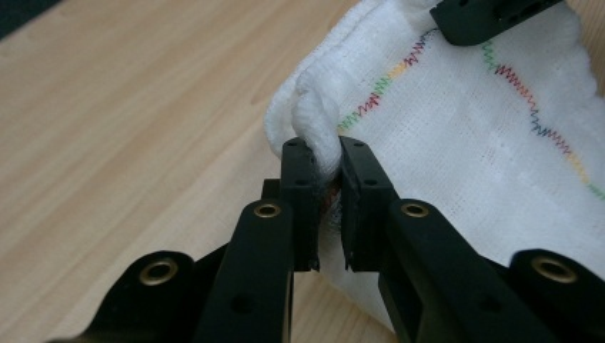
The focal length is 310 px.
From where the picture was taken, the white cloth located at (455, 143) is about 0.121 meters away.
The point at (582, 156) has a depth from the camera of 0.130 meters.
The straight-line distance between the point at (405, 206) and the white cloth located at (455, 143) is 0.062 meters.
The distance between the camera and the point at (370, 305) comes out to 0.106 meters.
The point at (176, 52) appears at a camera distance of 0.204 meters.
The camera depth at the point at (233, 160) is 0.165 meters.
The estimated depth of the point at (247, 75) from the camera is 0.192 meters.
